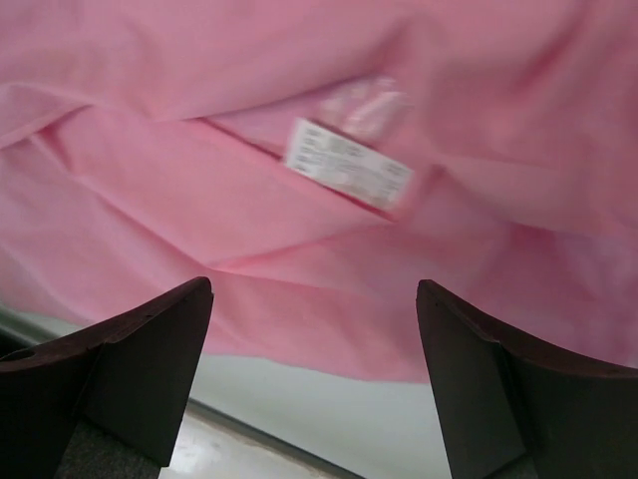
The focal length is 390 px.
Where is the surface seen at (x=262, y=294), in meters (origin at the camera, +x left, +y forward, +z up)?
(0.046, 0.276, -0.041)

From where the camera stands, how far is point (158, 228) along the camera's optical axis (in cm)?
27.8

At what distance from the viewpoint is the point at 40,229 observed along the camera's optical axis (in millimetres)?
317

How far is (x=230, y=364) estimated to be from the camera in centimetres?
32.4

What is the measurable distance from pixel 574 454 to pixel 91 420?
0.084 m

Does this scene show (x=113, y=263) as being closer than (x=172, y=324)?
No

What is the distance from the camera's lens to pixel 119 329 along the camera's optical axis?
92 mm

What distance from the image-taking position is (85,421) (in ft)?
0.239

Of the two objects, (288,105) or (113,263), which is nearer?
(288,105)

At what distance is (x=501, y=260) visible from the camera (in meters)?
0.231

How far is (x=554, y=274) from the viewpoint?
22.7 cm

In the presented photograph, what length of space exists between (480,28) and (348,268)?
15.0cm

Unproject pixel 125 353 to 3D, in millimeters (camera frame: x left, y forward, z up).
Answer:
(45, 87, -26)

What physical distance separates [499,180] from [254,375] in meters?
0.239

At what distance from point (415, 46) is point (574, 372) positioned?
180 mm

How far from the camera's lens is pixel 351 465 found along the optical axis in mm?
333

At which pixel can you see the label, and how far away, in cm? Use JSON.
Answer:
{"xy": [349, 165], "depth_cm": 22.6}

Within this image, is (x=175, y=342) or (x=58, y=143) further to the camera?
(x=58, y=143)
